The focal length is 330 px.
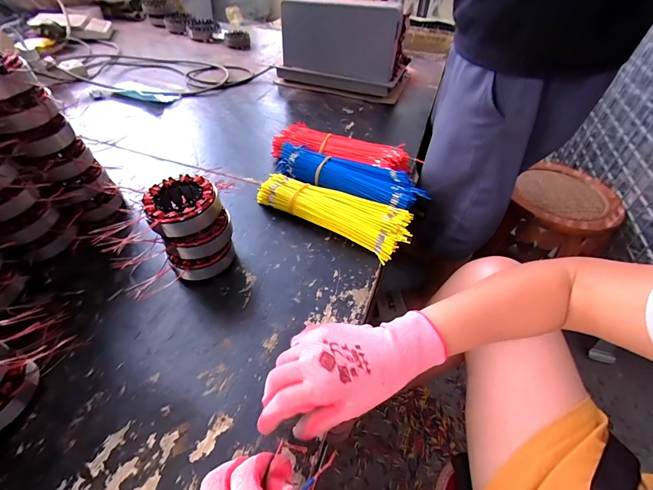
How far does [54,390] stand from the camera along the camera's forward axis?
0.350m

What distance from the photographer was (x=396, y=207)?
525 mm

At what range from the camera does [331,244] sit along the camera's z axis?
19.81 inches

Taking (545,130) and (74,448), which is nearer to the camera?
(74,448)

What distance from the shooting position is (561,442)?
15.11 inches

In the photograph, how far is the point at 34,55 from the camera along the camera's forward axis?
0.800m

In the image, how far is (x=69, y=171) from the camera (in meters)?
0.461

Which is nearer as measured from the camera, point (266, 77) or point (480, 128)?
point (480, 128)

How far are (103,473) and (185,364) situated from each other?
112 mm

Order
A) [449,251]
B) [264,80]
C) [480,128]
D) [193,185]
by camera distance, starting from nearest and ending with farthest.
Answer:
1. [193,185]
2. [480,128]
3. [449,251]
4. [264,80]

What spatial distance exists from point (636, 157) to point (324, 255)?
3.170 feet

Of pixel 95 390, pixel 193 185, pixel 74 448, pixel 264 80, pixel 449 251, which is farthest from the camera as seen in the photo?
pixel 264 80

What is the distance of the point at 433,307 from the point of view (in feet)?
1.064

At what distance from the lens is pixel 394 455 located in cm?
79.4

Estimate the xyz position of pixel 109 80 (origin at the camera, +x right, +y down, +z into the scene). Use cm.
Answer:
(-59.4, -45.1, 90.1)

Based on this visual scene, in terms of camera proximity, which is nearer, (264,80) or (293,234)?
(293,234)

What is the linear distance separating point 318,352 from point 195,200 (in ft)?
0.788

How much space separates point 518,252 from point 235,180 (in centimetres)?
110.2

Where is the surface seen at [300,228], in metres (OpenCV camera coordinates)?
(-0.041, -0.027, 0.525)

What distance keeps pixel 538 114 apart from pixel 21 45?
3.686 feet

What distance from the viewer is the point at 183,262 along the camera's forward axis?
16.76 inches

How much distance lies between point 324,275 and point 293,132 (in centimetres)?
33.0

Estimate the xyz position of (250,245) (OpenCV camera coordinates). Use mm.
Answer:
(-116, 0, 502)
